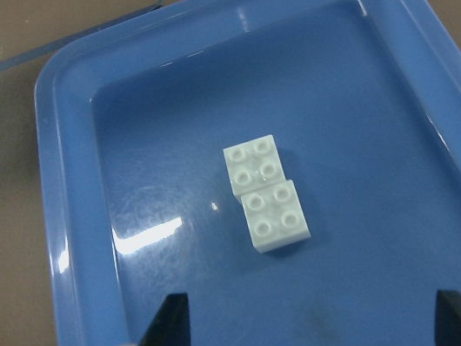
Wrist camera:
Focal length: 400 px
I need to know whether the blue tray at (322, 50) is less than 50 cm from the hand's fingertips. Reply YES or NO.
YES.
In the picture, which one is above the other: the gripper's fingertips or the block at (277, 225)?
The block at (277, 225).
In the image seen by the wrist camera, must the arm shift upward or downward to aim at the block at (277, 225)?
Up.
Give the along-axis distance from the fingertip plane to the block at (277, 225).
Approximately 6.4 cm.
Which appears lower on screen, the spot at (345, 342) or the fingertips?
The spot at (345, 342).
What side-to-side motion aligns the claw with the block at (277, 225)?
Left by 1.4 cm.
